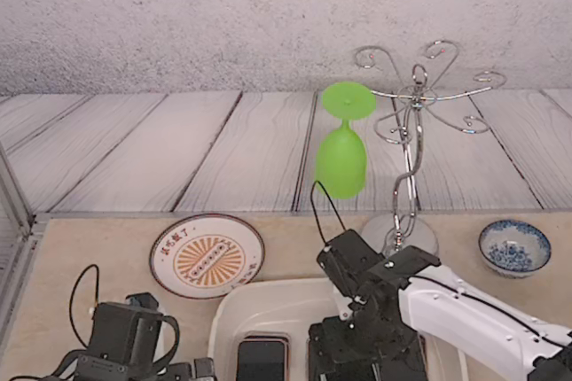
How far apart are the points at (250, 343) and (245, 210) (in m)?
0.355
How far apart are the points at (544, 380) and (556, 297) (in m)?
0.615
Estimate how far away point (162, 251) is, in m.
1.173
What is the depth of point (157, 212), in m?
1.273
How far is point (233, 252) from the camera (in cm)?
117.9
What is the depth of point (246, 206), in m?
1.264
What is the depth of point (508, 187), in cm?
123.5
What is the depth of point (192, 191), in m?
1.240
